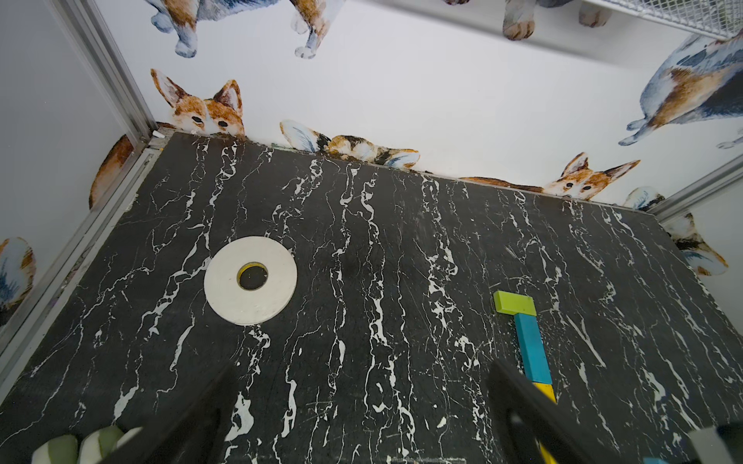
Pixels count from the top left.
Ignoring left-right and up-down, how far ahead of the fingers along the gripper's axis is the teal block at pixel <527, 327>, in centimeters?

22.2 cm

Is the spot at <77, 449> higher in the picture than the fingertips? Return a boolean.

false

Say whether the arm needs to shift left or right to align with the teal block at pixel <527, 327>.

right

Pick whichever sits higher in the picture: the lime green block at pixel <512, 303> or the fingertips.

the lime green block at pixel <512, 303>

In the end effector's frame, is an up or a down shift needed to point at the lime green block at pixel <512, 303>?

down

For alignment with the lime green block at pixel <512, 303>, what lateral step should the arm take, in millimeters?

right by 235 mm

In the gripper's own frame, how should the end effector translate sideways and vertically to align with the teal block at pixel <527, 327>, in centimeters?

right by 24.8 cm and down by 21.6 cm

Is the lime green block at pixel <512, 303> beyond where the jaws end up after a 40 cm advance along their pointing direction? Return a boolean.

false

